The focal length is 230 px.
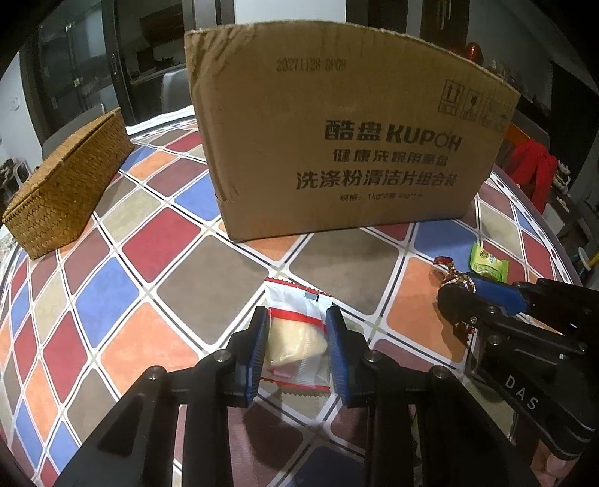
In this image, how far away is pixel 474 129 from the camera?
0.357 feet

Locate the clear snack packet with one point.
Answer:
(295,330)

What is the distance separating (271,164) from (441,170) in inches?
4.94

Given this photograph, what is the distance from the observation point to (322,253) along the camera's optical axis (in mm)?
173

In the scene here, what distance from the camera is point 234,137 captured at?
10.6cm

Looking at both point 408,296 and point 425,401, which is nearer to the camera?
point 425,401

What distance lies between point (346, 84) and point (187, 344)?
6.94 inches

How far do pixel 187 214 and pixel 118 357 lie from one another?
14.3 centimetres

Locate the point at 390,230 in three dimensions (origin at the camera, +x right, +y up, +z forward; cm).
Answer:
(8.1, 2.1, 18.8)

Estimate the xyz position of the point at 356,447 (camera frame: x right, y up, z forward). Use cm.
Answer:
(3.3, -10.8, 9.3)

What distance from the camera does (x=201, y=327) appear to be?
0.137 metres

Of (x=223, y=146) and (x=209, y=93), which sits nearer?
(x=209, y=93)

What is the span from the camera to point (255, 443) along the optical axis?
95 mm

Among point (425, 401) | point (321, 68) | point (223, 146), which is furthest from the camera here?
point (223, 146)

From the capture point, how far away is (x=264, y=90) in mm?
88

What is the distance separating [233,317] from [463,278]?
157 millimetres

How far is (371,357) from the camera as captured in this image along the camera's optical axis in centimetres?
7.6

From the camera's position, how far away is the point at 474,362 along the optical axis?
115 mm
